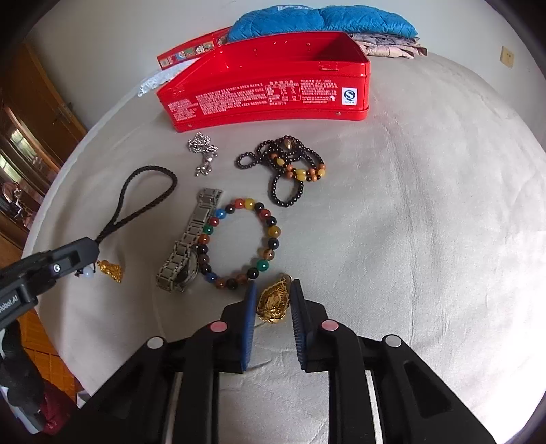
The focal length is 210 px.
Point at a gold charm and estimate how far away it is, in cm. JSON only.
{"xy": [109, 269], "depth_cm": 13.4}
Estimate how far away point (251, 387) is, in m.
0.101
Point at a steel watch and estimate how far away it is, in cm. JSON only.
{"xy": [190, 245], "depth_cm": 14.7}
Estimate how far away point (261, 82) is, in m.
0.171
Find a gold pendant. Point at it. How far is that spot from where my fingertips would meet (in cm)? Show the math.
Where the fingertips would meet: pixel (274, 290), depth ≈ 12.9 cm
Gold pendant: pixel (273, 302), depth ≈ 12.2 cm
Forward = object depth - fingertip depth = 12.2 - 12.9 = -0.7 cm
Right of the fingertips ≈ -0.1 cm
Down from the fingertips ≈ 0.5 cm
Distance = sqrt(forward^2 + right^2 + down^2) = sqrt((-0.7)^2 + (-0.1)^2 + 0.5^2) = 0.9 cm
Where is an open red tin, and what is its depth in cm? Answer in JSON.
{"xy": [266, 98], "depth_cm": 18.9}
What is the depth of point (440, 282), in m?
0.106
